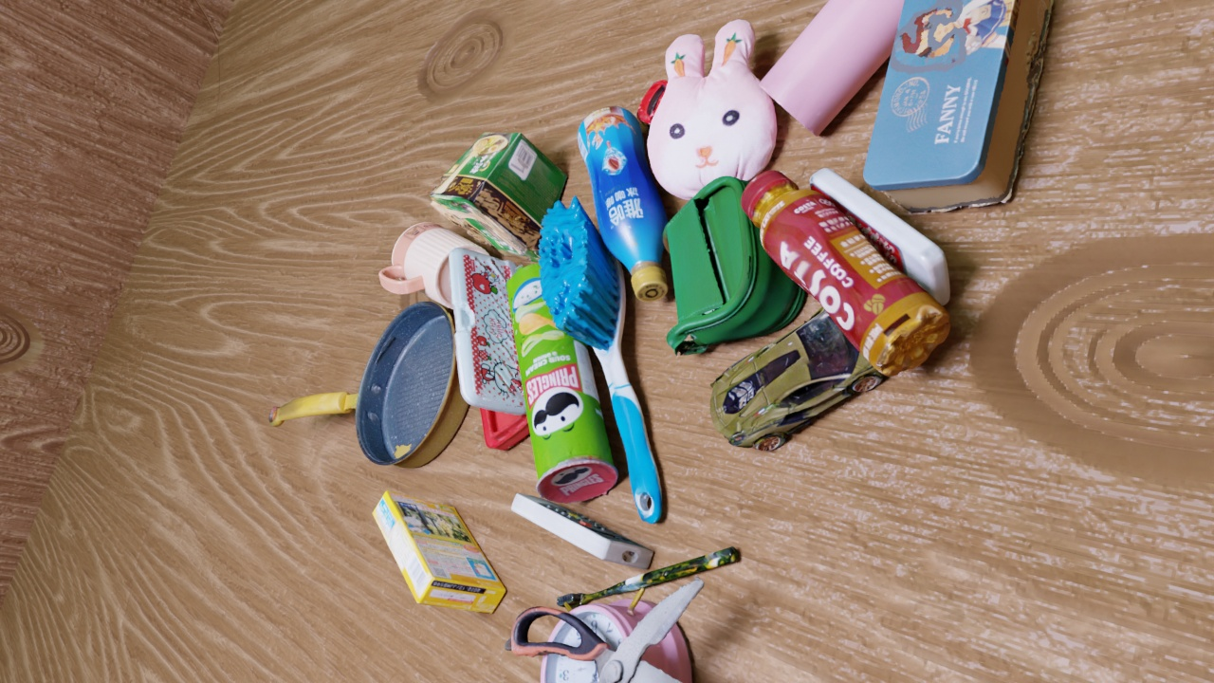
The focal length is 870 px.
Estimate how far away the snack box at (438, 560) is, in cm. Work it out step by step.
Opposite edges: (399, 495), (472, 611)
Physical size across the line of sight ≈ 13.3 cm
Size in pixels = √((472 - 399)² + (611 - 495)²) = 137 px
Depth = focal length × physical size / size in pixels = 870 × 13.3 / 137 = 84.5 cm
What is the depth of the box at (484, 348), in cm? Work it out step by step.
Opposite edges: (480, 254), (497, 449)
Physical size across the line of sight ≈ 20.1 cm
Size in pixels = √((497 - 480)² + (449 - 254)²) = 196 px
Depth = focal length × physical size / size in pixels = 870 × 20.1 / 196 = 89.2 cm
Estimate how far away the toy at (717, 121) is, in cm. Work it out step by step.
Opposite edges: (684, 34), (723, 176)
Physical size across the line of sight ≈ 13.1 cm
Size in pixels = √((723 - 684)² + (176 - 34)²) = 147 px
Depth = focal length × physical size / size in pixels = 870 × 13.1 / 147 = 77.5 cm
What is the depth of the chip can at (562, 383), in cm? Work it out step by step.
Opposite edges: (525, 265), (581, 500)
Physical size across the line of sight ≈ 22.6 cm
Size in pixels = √((581 - 525)² + (500 - 265)²) = 242 px
Depth = focal length × physical size / size in pixels = 870 × 22.6 / 242 = 81.2 cm
